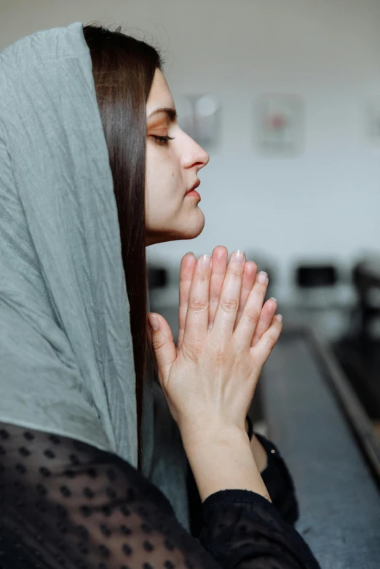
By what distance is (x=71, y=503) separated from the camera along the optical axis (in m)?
0.69

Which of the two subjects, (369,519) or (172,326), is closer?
(369,519)

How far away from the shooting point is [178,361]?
944mm

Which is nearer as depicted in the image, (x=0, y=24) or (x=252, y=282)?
(x=252, y=282)

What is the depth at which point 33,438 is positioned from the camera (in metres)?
0.71

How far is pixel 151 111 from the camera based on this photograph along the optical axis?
37.0 inches

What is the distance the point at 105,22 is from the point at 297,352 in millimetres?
4500

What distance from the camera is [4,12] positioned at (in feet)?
18.8

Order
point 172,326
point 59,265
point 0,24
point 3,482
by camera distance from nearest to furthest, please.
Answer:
point 3,482
point 59,265
point 172,326
point 0,24

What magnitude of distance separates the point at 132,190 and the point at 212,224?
17.4 feet

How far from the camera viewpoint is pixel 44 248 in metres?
0.83

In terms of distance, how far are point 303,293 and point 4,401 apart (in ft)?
18.8

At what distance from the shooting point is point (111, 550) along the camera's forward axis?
68 centimetres

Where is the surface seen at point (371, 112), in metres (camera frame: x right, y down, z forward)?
(1.94, -1.84, 6.08)

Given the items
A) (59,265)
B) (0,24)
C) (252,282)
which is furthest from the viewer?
(0,24)

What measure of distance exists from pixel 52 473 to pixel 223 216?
18.4ft

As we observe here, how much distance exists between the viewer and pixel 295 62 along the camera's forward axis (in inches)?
235

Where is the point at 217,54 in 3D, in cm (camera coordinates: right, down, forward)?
(29, -241, 596)

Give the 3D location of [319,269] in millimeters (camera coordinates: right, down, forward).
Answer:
(1358, -152, 5957)

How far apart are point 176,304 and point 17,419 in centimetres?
529

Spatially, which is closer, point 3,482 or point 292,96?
point 3,482

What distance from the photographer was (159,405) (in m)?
1.31

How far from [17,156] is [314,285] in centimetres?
533
